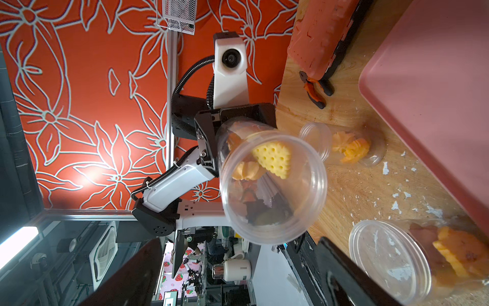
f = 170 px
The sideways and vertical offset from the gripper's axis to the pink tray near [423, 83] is 25 cm right and 6 cm up.
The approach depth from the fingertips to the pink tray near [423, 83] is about 19 cm.
